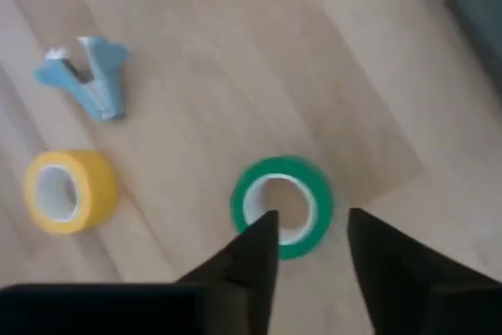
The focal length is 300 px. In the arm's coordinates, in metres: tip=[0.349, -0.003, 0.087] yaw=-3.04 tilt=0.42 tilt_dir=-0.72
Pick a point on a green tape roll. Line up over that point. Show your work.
Green tape roll: pixel (289, 167)
Spot straight below the gripper: (339, 189)
Error right in the picture ≈ -0.027 m
Error up in the picture ≈ 0.015 m
Picture right, in the arm's axes = (cos(yaw), sin(yaw)) = (cos(-3.04), sin(-3.04)) = (-0.995, -0.101)
Picture up, in the arm's axes = (-sin(yaw), cos(yaw)) = (0.101, -0.995)
Move = error right · picture right + error up · picture up = -0.027 · (-0.995, -0.101) + 0.015 · (0.101, -0.995) = (0.028, -0.012) m
New position = tip + move = (0.349, -0.003) + (0.028, -0.012) = (0.377, -0.015) m
Distance to move = √(0.028² + (-0.012)²) = 0.030 m
Lined up already (within 0.02 m)? 0.030 ≥ 0.02, so no
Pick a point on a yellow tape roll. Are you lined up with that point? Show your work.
Yellow tape roll: pixel (52, 185)
Spot straight below the gripper: (339, 189)
Error right in the picture ≈ -0.218 m
Error up in the picture ≈ -0.002 m
Picture right, in the arm's axes = (cos(yaw), sin(yaw)) = (cos(-3.04), sin(-3.04)) = (-0.995, -0.101)
Picture up, in the arm's axes = (-sin(yaw), cos(yaw)) = (0.101, -0.995)
Move = error right · picture right + error up · picture up = -0.218 · (-0.995, -0.101) + (-0.002) · (0.101, -0.995) = (0.217, 0.024) m
New position = tip + move = (0.349, -0.003) + (0.217, 0.024) = (0.566, 0.021) m
Distance to move = √(0.217² + 0.024²) = 0.218 m
Lined up (within 0.02 m)? 0.218 ≥ 0.02, so no
